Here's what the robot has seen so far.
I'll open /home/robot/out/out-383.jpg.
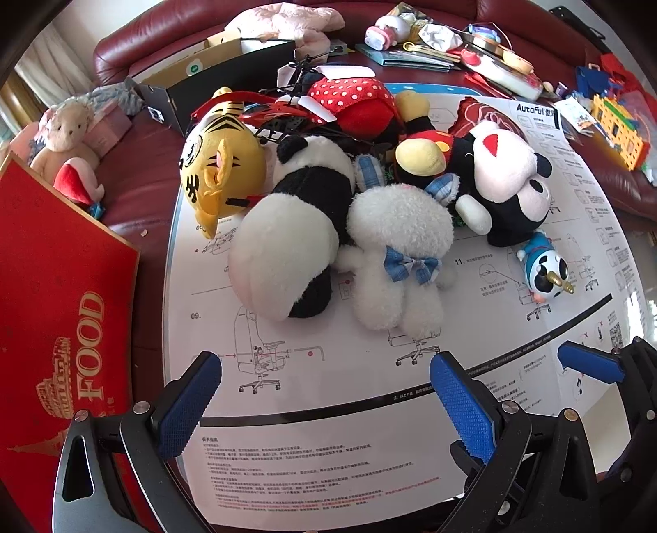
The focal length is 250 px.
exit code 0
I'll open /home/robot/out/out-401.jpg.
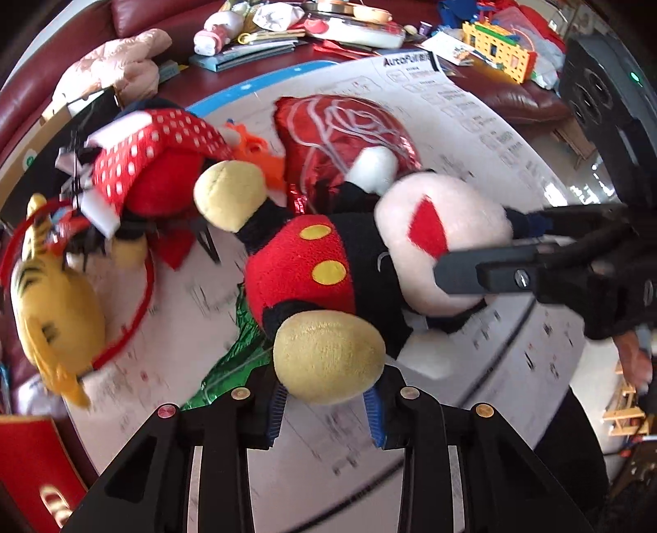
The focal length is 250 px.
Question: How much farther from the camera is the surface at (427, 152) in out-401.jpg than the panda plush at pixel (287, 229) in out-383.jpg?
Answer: 9.0 centimeters.

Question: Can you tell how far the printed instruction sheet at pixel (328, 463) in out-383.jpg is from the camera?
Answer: 16.3 centimeters.

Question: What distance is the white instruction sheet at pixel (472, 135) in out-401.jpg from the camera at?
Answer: 27.0 centimeters.

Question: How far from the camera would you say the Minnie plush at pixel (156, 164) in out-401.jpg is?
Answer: 10.8 centimeters.

